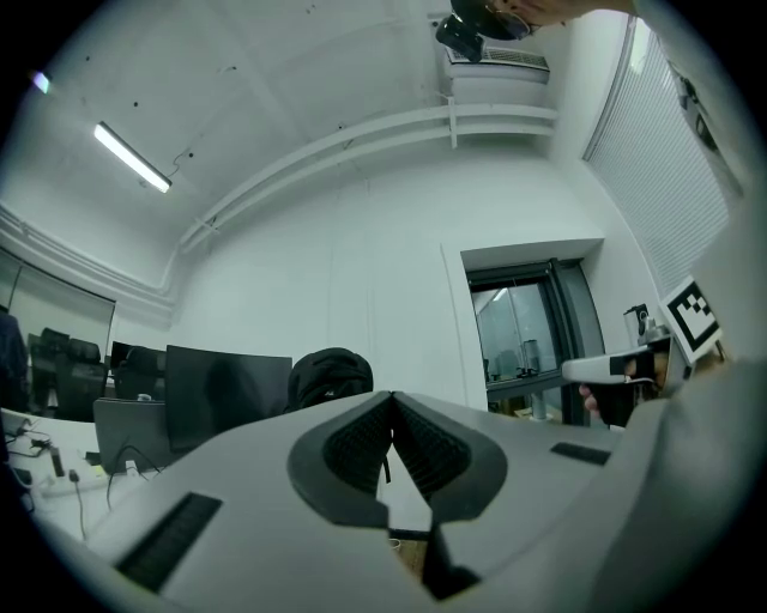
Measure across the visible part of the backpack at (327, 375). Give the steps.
Real size ~ 28.4 cm
Opposite edges: (287, 385), (368, 365)
Apparent size = sqrt((368 - 287)**2 + (385 - 365)**2) = 83 px
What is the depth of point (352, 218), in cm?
135.1
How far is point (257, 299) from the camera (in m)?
1.398
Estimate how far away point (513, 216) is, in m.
1.008
